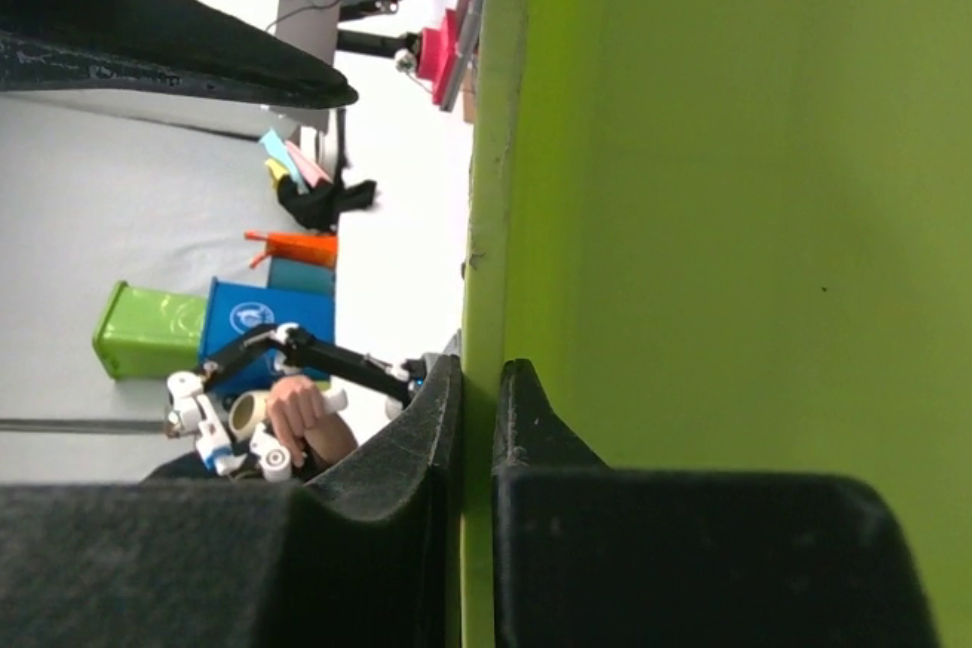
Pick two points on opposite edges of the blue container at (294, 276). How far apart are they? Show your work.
Actual size ≈ 28.5 cm
Opposite edges: (268, 271), (334, 281)
Size in the image = sqrt((334 - 268)^2 + (281 - 271)^2) = 67 px
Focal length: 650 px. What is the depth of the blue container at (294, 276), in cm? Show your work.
Depth = focal length * actual size / size in the image = 650 * 28.5 / 67 = 276.5 cm
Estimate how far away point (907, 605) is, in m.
0.032
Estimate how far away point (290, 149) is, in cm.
317.1
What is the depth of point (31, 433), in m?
2.545
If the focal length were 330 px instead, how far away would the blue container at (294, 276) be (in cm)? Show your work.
Depth = focal length * actual size / size in the image = 330 * 28.5 / 67 = 140.4 cm
